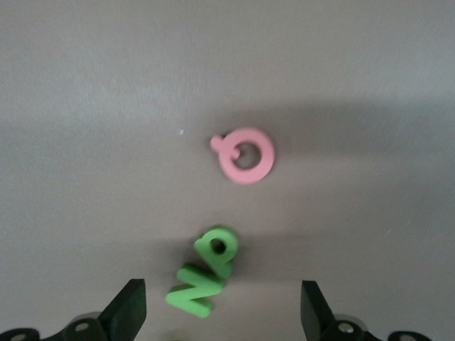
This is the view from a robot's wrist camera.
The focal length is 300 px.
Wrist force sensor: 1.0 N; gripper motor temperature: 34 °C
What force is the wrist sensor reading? The wrist force sensor reads 1.0 N.
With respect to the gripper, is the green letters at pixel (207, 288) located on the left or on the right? left
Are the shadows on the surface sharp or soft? The shadows on the surface are soft and blurry.
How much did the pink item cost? I can't tell its price from the photo.
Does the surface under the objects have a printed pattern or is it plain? Plain grey, no printed pattern
